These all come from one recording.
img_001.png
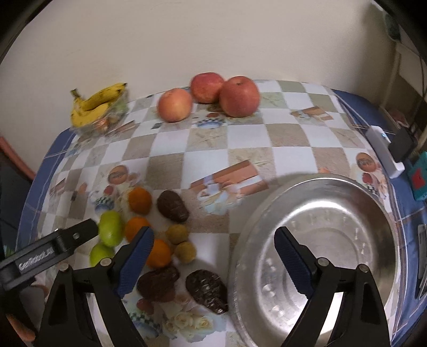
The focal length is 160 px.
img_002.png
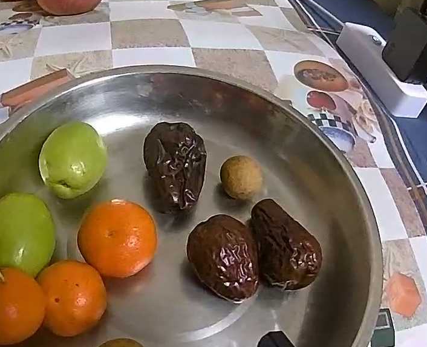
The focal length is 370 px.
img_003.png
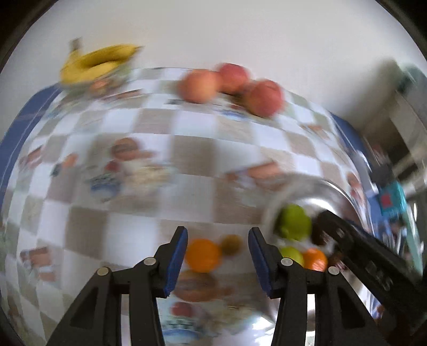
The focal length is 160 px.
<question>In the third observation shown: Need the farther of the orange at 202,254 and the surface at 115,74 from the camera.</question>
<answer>surface at 115,74</answer>
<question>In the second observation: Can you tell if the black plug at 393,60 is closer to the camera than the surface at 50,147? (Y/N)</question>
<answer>N</answer>
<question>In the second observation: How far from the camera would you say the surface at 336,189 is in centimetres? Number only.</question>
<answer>22.3</answer>
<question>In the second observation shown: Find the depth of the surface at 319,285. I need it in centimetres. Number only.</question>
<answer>20.3</answer>
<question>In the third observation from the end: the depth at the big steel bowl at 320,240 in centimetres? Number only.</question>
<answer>16.1</answer>
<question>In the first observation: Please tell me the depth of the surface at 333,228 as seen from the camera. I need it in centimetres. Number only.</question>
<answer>16.3</answer>
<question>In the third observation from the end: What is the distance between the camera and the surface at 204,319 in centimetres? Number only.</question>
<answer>13.8</answer>
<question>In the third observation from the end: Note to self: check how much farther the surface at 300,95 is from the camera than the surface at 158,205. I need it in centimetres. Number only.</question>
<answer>10.6</answer>
